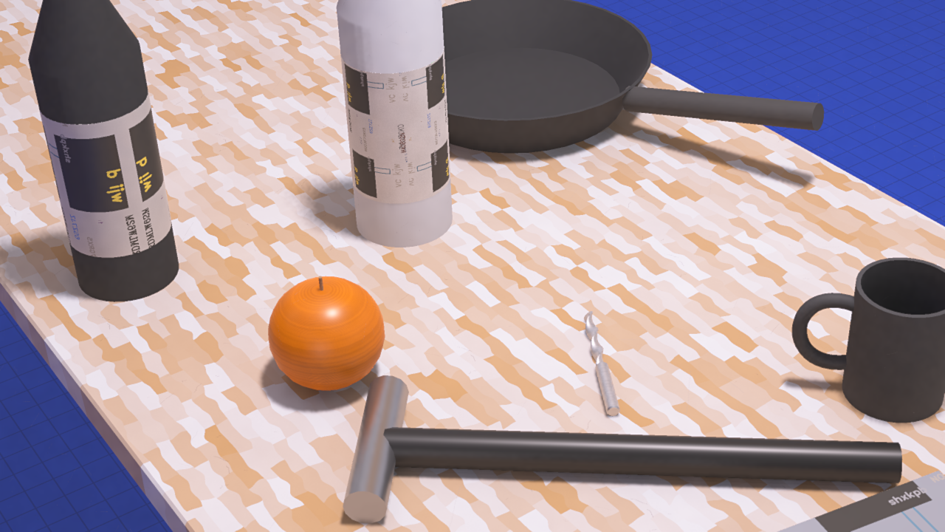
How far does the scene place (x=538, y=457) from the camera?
0.93 metres

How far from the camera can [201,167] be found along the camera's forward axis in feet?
4.17

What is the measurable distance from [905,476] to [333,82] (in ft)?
2.21

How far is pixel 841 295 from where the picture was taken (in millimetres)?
964

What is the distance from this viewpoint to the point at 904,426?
97.2cm

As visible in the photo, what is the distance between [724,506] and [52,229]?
59.1cm

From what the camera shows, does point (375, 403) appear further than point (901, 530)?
Yes

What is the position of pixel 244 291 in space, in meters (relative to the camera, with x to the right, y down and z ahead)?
(-0.169, 0.019, 1.121)

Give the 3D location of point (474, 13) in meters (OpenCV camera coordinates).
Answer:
(0.002, -0.237, 1.418)

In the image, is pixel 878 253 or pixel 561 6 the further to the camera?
pixel 561 6

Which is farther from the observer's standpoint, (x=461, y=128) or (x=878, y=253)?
(x=461, y=128)

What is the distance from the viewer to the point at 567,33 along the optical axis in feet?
4.63

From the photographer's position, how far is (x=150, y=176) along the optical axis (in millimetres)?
1080

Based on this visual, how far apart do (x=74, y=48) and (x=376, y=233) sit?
275 mm

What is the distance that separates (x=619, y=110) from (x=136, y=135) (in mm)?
434

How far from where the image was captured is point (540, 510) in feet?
3.02

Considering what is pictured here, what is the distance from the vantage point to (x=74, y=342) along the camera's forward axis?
3.533 ft
